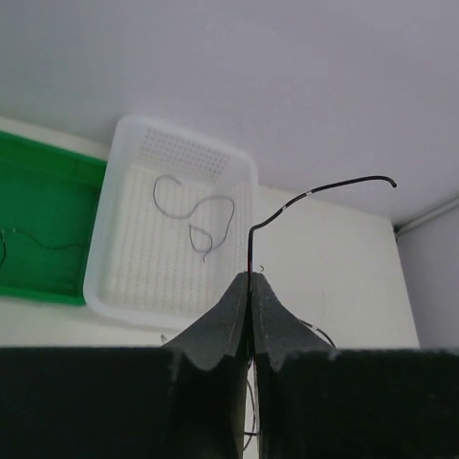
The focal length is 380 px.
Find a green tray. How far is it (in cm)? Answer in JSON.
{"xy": [25, 195], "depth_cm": 61.2}
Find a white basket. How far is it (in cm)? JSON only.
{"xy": [148, 277], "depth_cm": 64.9}
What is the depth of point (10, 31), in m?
0.501
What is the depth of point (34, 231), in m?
0.596
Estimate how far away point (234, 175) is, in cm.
75.3
